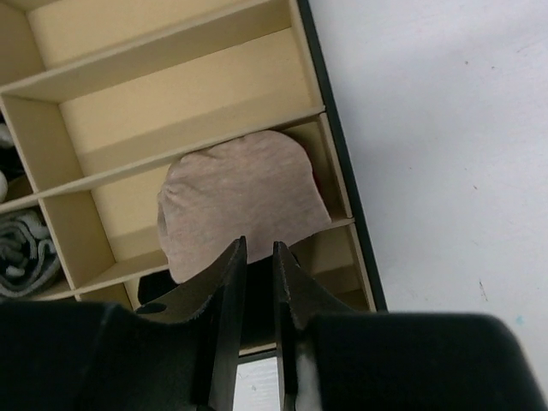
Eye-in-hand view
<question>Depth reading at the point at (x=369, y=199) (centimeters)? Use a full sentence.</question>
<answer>Relative to the camera, the point at (x=369, y=199) sits at a depth of 21.8 cm.</answer>
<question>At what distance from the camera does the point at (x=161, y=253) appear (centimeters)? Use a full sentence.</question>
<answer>In camera coordinates, the point at (x=161, y=253) has a depth of 22.3 cm.</answer>
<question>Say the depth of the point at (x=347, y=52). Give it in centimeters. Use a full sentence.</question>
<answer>The estimated depth of the point at (x=347, y=52) from the camera is 20.4 cm.</answer>
